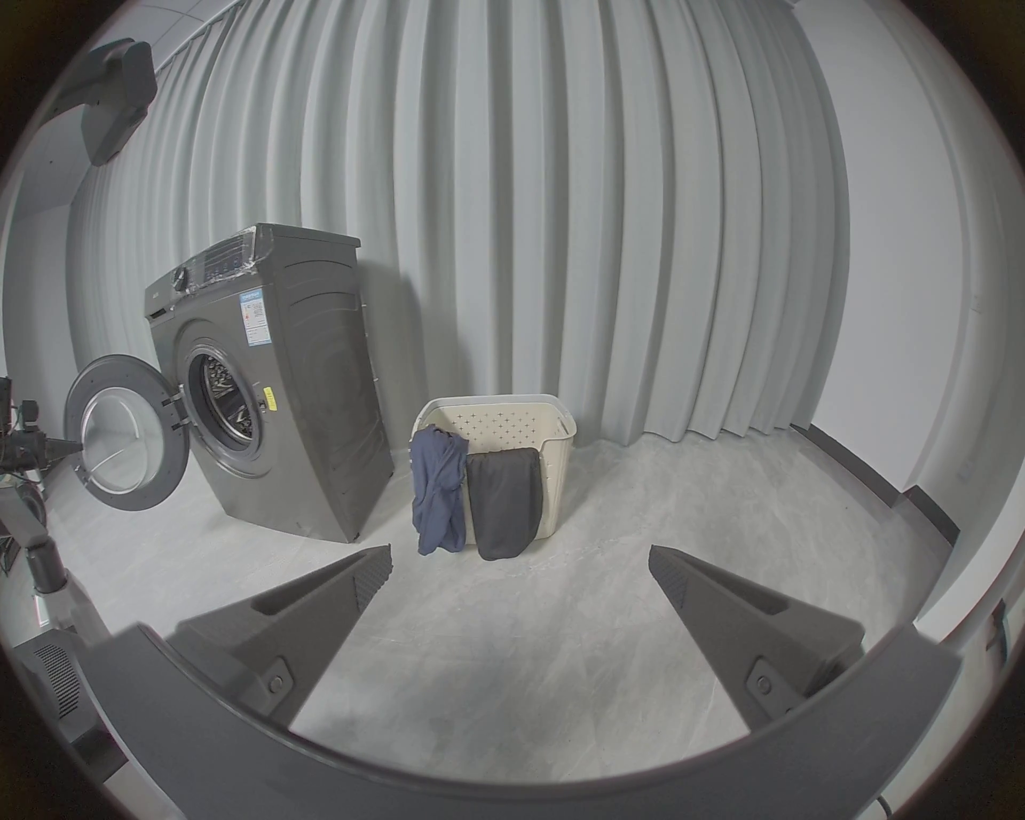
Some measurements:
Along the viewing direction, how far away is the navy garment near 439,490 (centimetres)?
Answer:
~53.6 cm
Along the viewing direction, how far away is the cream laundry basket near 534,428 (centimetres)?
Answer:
~85.0 cm
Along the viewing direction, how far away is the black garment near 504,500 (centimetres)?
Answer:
~59.1 cm
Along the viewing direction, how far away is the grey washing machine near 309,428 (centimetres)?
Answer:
~55.1 cm
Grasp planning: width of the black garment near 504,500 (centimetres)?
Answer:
~16.7 cm
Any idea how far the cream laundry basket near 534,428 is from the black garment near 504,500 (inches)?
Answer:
~12.1 in
